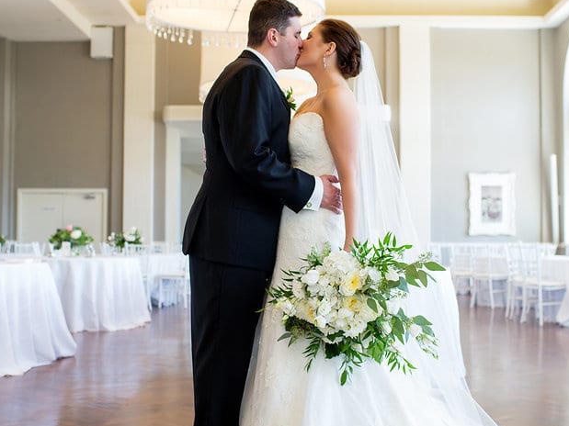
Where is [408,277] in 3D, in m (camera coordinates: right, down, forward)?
(0.43, 0.22, 2.59)

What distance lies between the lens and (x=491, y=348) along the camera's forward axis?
680 centimetres

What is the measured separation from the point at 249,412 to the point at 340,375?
0.40m

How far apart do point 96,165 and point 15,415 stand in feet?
36.1

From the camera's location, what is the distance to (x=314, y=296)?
2.50m

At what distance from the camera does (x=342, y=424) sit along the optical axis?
256cm

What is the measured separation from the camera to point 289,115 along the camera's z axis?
284cm

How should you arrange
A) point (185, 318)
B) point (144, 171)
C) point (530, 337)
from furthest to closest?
point (144, 171)
point (185, 318)
point (530, 337)

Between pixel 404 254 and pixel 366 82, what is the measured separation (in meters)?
0.74

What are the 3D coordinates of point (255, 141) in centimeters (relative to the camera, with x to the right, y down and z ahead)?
(-10, -24, 259)

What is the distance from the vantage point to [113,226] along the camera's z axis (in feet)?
48.2

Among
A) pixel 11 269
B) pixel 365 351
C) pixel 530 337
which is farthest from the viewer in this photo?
pixel 530 337

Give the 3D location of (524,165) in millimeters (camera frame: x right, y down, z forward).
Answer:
(4762, -939, 14878)

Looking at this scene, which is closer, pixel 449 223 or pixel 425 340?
pixel 425 340

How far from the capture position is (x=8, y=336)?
560 centimetres

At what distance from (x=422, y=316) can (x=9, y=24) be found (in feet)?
41.8

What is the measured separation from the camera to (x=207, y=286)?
2.78 meters

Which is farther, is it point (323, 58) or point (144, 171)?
point (144, 171)

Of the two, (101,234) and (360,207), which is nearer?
(360,207)

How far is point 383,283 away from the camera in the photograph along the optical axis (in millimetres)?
2529

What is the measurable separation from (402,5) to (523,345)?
9302 millimetres

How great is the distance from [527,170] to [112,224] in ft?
27.0

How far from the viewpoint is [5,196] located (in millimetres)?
14572
